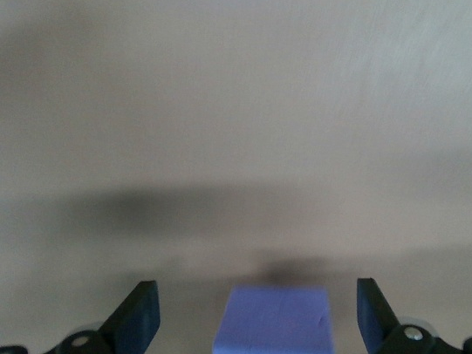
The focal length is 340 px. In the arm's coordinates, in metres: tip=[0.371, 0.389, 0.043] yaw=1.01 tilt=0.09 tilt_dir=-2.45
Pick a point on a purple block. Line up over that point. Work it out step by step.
Purple block: at (275, 330)
Going straight down, the gripper lands at: (269, 249)
Offset right in the picture ≈ 0.009 m
Offset up in the picture ≈ -0.016 m
Picture right, in the arm's axes = (cos(yaw), sin(yaw)) = (cos(1.01), sin(1.01)) = (0.532, 0.847)
Picture up, in the arm's axes = (-sin(yaw), cos(yaw)) = (-0.847, 0.532)
Move = offset right × picture right + offset up × picture up = 0.009 × (0.532, 0.847) + (-0.016) × (-0.847, 0.532) = (0.018, -0.001) m
New position = tip + move = (0.371, 0.389) + (0.018, -0.001) = (0.389, 0.388) m
Distance to move = √(0.018² + (-0.001)²) = 0.018 m
Already lined up (within 0.02 m)? 0.018 < 0.02, so yes
